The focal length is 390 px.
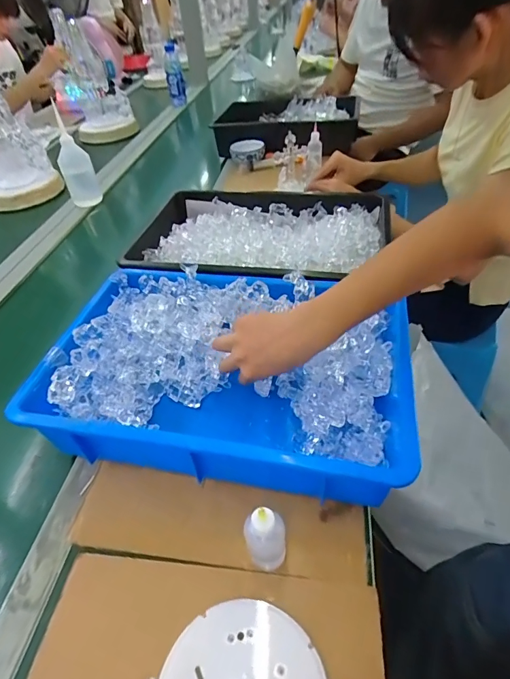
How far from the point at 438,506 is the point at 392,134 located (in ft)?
4.465

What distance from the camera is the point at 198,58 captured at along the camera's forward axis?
2.228 meters

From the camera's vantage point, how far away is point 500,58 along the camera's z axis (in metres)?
0.578

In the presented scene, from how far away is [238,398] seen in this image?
1.664 feet

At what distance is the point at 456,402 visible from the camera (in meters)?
0.901

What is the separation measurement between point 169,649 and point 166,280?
0.418 m

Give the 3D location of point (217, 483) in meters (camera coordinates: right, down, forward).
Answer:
(-0.041, 0.158, 0.433)

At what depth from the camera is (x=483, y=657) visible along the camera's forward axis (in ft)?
1.243

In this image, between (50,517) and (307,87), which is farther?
(307,87)

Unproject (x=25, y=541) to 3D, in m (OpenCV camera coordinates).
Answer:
(-0.453, 0.399, 0.776)

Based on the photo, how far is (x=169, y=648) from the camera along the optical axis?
13.21 inches

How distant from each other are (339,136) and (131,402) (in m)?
1.016

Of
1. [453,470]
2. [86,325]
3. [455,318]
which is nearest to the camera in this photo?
[86,325]

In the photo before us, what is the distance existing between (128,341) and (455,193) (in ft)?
2.022

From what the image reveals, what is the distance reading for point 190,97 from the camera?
187.5cm

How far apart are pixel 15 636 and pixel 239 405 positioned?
0.304 meters

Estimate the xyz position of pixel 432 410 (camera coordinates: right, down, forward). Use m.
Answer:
(0.358, 0.144, 0.795)

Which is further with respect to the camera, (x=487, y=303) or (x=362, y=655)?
(x=487, y=303)

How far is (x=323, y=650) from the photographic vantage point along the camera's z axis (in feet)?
1.041

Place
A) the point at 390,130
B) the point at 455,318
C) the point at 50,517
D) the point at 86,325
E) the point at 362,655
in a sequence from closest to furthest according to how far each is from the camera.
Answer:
the point at 362,655
the point at 50,517
the point at 86,325
the point at 455,318
the point at 390,130

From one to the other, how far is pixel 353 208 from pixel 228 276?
0.303 meters

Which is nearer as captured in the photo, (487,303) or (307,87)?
(487,303)

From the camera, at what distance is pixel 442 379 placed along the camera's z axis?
35.09 inches
